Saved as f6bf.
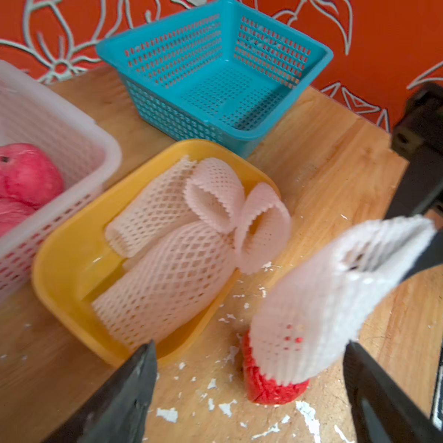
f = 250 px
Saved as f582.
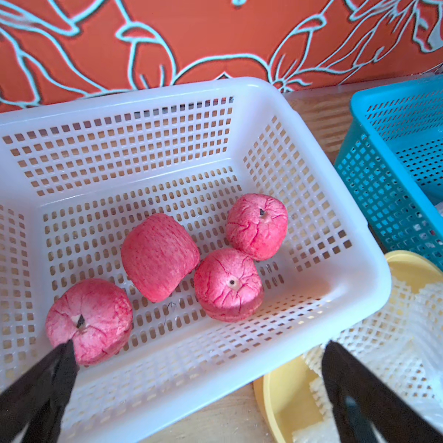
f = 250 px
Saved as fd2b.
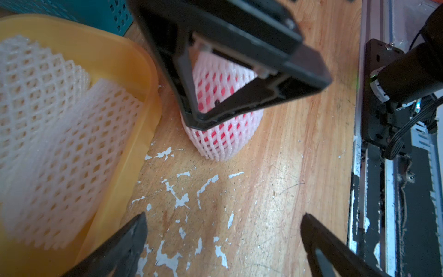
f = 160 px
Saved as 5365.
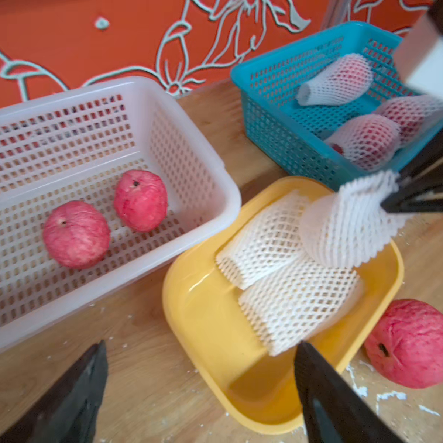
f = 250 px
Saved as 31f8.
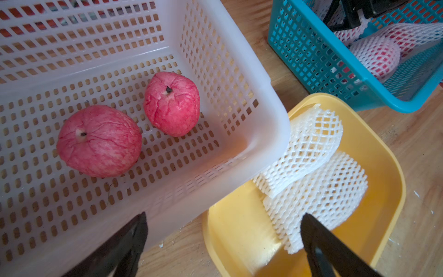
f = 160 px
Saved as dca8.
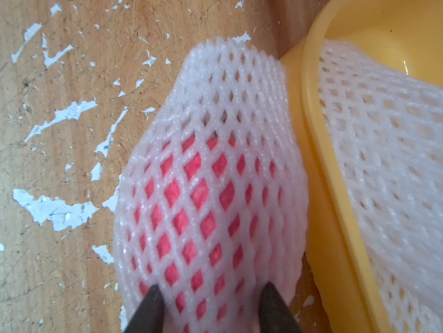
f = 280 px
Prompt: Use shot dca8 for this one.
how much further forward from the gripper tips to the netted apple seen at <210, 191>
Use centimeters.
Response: 0.7 centimetres.

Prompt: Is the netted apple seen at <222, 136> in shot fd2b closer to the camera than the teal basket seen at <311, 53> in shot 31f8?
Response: Yep.

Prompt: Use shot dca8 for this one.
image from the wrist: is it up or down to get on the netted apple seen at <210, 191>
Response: Up.

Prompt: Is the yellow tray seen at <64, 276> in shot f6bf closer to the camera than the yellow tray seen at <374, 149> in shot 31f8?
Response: Nope.

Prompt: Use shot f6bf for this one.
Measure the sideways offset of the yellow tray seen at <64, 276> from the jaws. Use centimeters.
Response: Left 18.3 centimetres.

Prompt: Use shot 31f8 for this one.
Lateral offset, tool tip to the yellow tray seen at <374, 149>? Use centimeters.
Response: Right 20.6 centimetres.

